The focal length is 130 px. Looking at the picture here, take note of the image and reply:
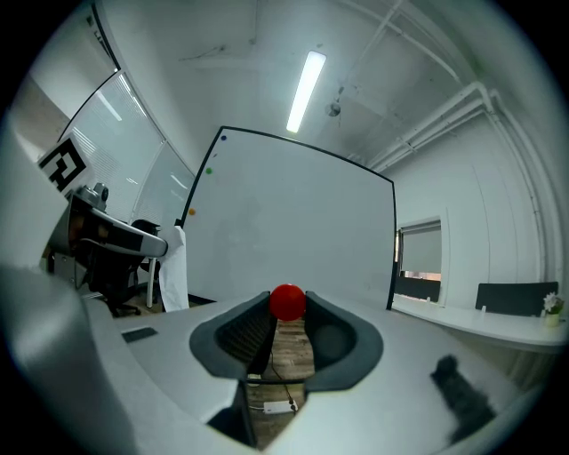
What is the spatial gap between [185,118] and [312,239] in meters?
3.210

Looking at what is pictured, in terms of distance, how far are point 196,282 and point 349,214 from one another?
2.669 feet

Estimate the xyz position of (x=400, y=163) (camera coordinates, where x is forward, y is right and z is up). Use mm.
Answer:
(1792, 1988, 1093)

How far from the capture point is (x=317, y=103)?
180.1cm

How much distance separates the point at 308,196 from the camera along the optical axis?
64.9 cm

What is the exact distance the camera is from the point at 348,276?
622mm

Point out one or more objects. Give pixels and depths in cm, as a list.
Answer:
- small red ball (287,302): 10.5 cm

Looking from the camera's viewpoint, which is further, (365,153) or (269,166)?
(365,153)

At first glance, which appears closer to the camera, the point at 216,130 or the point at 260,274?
the point at 260,274

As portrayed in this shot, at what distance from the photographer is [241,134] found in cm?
64.0

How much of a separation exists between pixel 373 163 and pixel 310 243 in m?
2.348

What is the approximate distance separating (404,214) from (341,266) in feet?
6.305

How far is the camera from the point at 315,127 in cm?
230.6

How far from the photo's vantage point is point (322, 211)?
2.131 feet

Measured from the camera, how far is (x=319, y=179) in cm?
67.7

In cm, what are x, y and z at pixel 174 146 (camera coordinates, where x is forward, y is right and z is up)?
(172.6, -194.8, 140.5)

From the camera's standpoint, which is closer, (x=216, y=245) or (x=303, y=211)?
(x=216, y=245)

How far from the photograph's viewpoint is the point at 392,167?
1.987 metres
